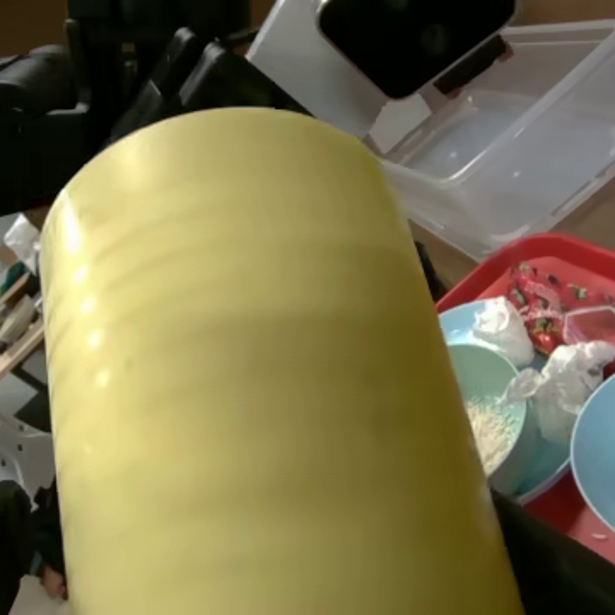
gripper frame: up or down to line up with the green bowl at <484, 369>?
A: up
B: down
B
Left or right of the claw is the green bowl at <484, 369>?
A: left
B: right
B
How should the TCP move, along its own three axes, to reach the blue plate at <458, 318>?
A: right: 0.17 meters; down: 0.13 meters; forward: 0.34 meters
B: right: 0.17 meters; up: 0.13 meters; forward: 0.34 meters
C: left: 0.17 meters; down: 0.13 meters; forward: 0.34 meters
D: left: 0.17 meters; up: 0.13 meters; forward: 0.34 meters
A
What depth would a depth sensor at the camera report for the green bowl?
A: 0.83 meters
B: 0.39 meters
B
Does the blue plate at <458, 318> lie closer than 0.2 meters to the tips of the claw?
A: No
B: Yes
A
